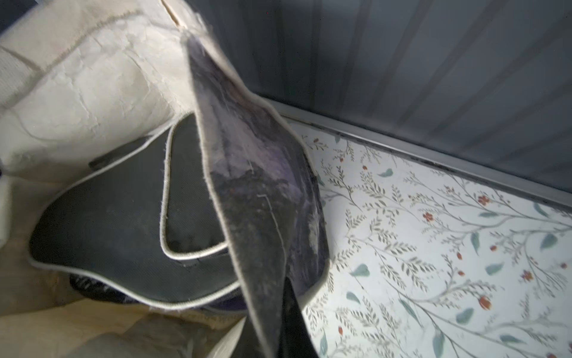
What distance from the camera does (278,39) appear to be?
0.297m

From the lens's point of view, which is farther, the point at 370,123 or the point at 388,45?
the point at 370,123

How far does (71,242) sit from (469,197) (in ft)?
1.744

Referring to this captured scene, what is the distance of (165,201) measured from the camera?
0.170m

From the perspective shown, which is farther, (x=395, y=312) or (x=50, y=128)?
(x=395, y=312)

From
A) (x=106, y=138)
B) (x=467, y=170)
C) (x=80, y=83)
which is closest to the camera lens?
(x=80, y=83)

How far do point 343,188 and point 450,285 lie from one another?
0.204 metres

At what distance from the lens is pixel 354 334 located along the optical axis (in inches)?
11.91

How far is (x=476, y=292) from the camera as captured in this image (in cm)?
29.5

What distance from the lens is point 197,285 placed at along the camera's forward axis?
0.459ft

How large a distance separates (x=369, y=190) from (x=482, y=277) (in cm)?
19.3

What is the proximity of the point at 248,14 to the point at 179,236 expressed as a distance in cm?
28.9

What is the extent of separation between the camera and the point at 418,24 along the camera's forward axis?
207mm

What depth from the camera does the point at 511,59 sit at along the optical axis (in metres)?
0.200

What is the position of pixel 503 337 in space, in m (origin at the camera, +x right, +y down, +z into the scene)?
(0.312, 0.207, 0.277)

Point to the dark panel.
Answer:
(247, 186)

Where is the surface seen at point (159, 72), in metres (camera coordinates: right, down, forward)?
(-0.122, -0.100, 0.209)

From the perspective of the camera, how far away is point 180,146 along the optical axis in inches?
7.59
